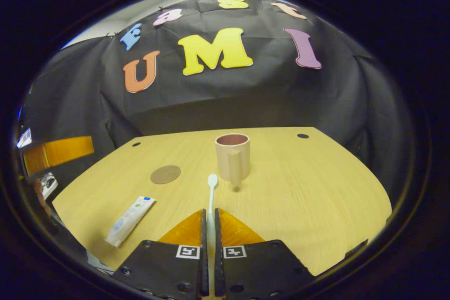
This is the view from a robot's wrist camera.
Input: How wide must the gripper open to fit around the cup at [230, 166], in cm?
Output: 6.6 cm
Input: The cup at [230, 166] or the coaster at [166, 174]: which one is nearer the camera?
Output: the cup
